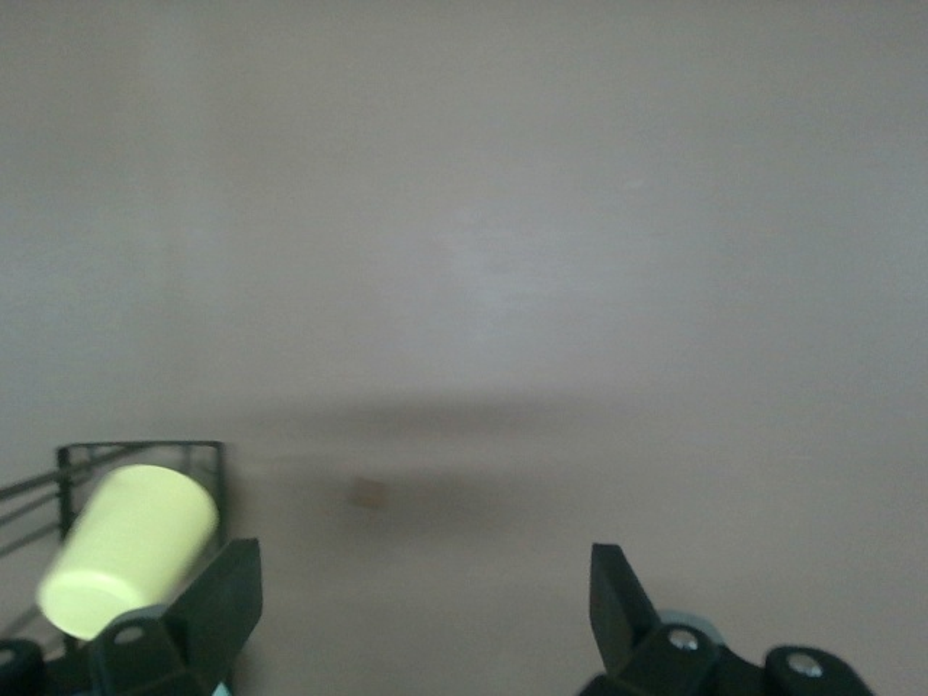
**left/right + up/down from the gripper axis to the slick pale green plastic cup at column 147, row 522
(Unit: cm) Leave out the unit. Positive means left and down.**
(18.4, 6.6)

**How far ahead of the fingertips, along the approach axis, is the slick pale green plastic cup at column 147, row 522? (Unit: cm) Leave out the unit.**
17.2

